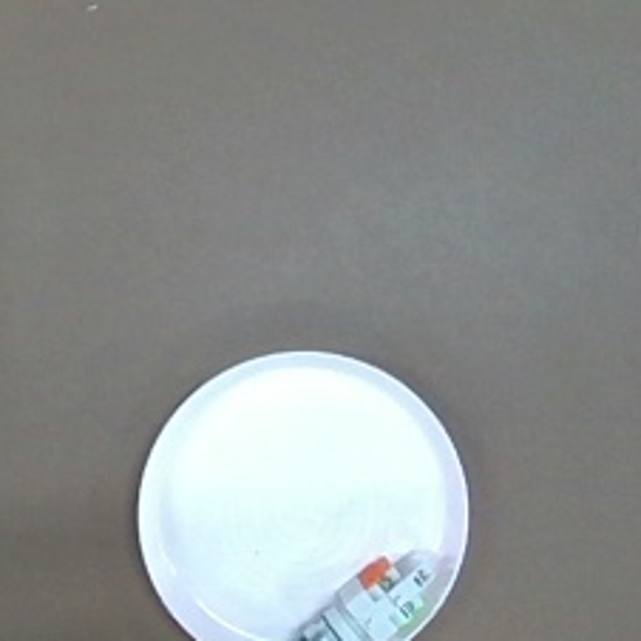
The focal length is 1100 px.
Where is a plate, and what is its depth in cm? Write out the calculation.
Position in the image: (299, 469)
Endpoints: (140, 514), (466, 514)
Apparent size = 466 - 140 = 326 px
Actual size ~ 18.4 cm
Distance = focal length * actual size / apparent size = 1100 * 18.4 / 326 = 62.1 cm
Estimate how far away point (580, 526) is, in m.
0.627
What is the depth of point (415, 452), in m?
0.622
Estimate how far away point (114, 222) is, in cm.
62.3
